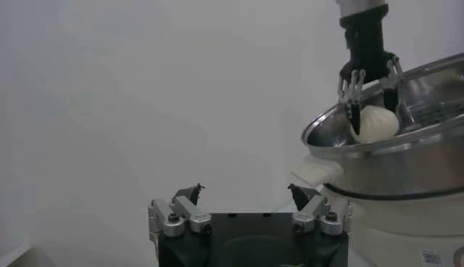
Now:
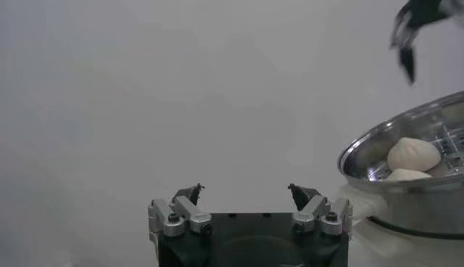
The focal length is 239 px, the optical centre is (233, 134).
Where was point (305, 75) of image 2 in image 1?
[277, 50]
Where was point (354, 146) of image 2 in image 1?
[319, 120]
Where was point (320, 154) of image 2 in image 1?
[289, 131]
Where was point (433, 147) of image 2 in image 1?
[392, 120]
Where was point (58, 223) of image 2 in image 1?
[12, 202]
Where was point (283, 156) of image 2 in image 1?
[253, 132]
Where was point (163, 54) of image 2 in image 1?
[127, 22]
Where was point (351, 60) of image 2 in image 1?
[322, 37]
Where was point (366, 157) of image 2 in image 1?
[331, 130]
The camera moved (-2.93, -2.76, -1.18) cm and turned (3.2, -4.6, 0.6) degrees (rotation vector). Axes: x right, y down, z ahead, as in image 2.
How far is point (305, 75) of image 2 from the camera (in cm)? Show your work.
Same point in image 1: (277, 50)
Lens distortion: small
With the camera's turn undone = (277, 50) rotated by (-3.2, 4.6, -0.6) degrees = (295, 63)
Parallax in y = 63 − 75 = -12 px
Pixels from centre = 63 − 134 = -71 px
Depth = (focal length × move down − pixels from centre × move ahead) / parallax = (239 × (-2.76) − (-71) × (-1.18)) / (-12) = (-659.64 − 83.78) / (-12) = -743.42 / (-12) = 62.0 cm
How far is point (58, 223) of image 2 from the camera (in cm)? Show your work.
Same point in image 1: (12, 202)
Lens distortion: small
With the camera's turn undone = (12, 202) rotated by (-3.2, 4.6, -0.6) degrees = (43, 214)
Parallax in x = 43 − 58 = -15 px
Pixels from centre = 43 − 233 = -190 px
Depth = (focal length × move right − pixels from centre × move ahead) / parallax = (239 × (-2.93) − (-190) × (-1.18)) / (-15) = (-700.27 − 224.2) / (-15) = -924.47 / (-15) = 61.6 cm
